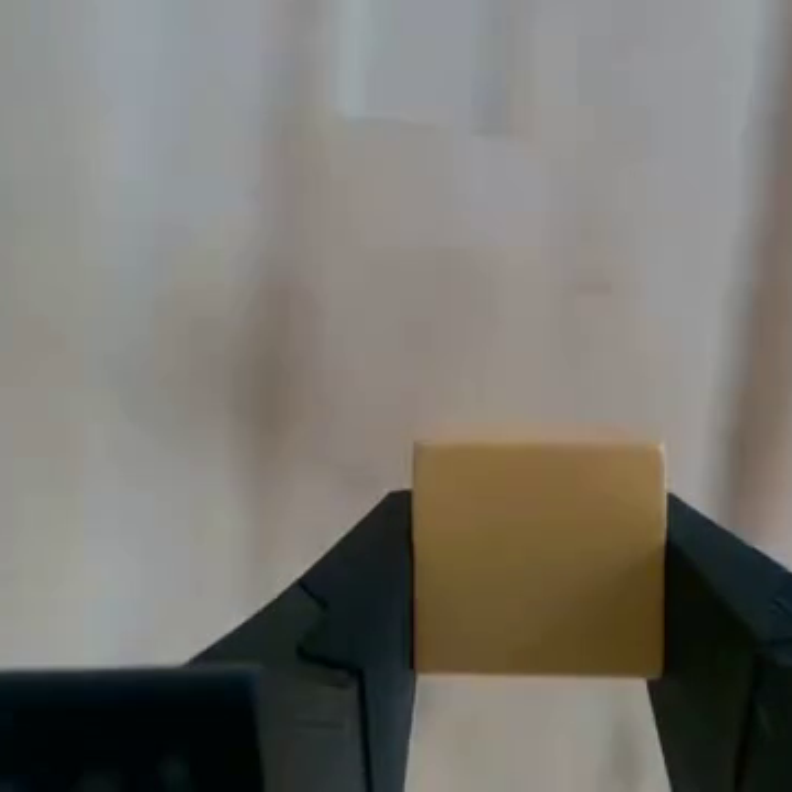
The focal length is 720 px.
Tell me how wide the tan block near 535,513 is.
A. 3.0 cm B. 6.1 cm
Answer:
A
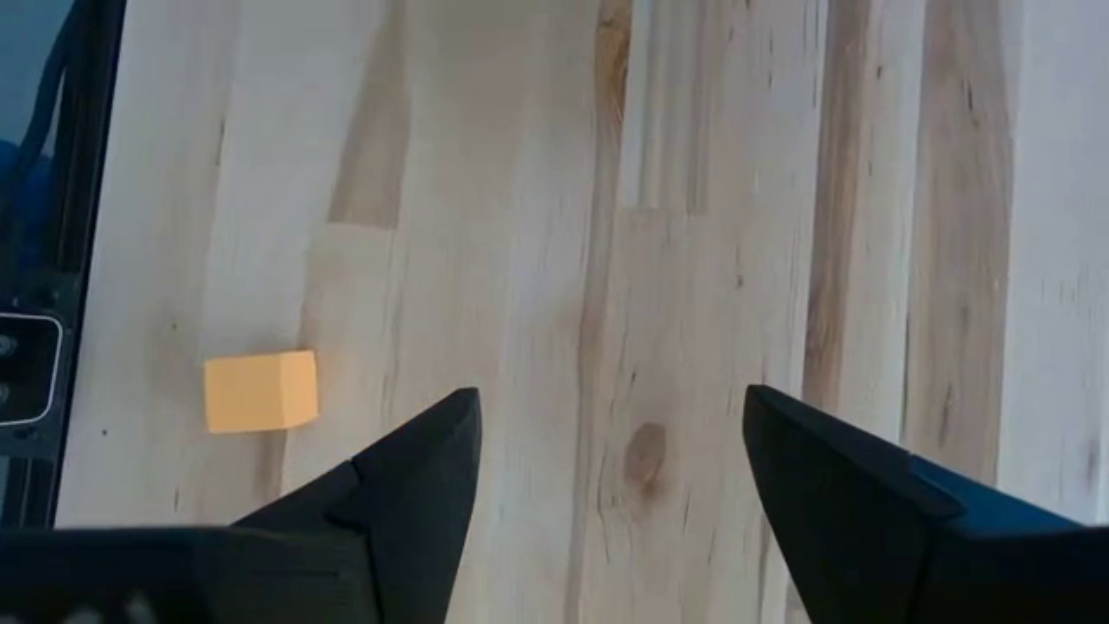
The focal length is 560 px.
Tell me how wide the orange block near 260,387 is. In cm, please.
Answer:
2.8 cm
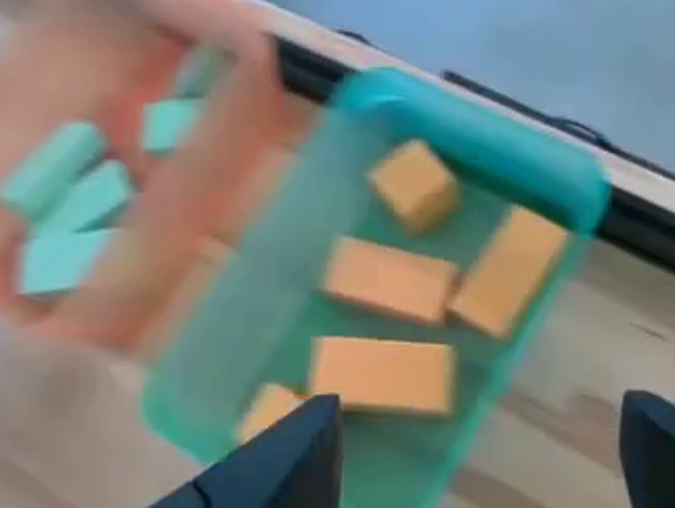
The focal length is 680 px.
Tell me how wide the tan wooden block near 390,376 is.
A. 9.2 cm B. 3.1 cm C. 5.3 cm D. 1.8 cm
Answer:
B
